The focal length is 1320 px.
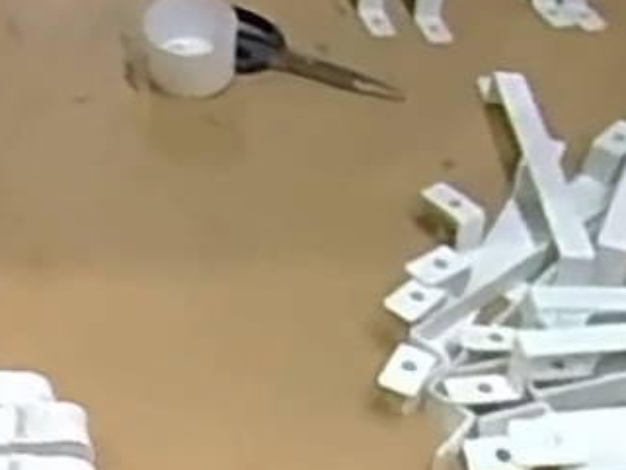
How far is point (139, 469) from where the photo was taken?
0.70m

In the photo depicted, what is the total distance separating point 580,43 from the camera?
3.626ft

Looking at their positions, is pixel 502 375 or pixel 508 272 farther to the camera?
pixel 508 272

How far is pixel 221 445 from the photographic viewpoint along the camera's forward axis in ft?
2.36

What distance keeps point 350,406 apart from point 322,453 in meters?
0.04

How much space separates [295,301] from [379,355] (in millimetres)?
73

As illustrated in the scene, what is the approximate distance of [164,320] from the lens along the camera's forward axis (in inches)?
31.24

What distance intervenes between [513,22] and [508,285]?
0.36 m

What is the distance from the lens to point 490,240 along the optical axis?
871 mm

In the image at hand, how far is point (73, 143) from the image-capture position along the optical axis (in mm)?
950

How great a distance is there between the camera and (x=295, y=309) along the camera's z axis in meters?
0.81

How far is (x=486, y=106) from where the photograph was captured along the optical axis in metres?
0.98

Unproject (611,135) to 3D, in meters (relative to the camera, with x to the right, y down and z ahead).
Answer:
(0.194, -0.067, 0.918)

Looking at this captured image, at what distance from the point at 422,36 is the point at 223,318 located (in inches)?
13.96

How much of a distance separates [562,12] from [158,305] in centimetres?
48.2

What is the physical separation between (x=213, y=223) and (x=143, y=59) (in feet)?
0.54

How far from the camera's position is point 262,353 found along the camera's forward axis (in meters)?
0.78

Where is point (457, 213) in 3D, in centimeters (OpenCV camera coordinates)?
(8.7, -1.4, 84.7)

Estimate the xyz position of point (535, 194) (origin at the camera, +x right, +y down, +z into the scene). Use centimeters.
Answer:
(14.2, -2.7, 90.1)
